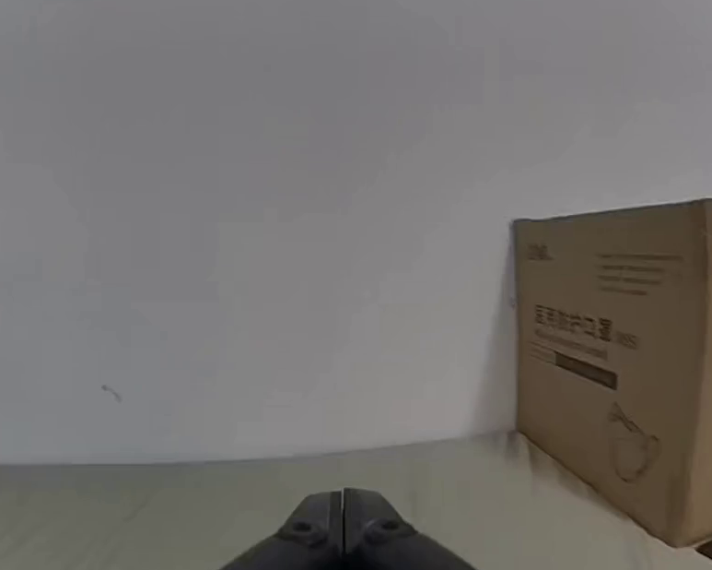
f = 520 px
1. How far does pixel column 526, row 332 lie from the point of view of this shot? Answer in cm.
114.9 centimeters
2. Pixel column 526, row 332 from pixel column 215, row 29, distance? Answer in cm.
97.9 centimeters
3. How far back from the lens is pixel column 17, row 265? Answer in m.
1.009 meters
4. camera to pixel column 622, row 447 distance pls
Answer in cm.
78.0 centimeters
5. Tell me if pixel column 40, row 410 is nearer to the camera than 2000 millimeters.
Yes
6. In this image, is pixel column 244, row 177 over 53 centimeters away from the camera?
Yes
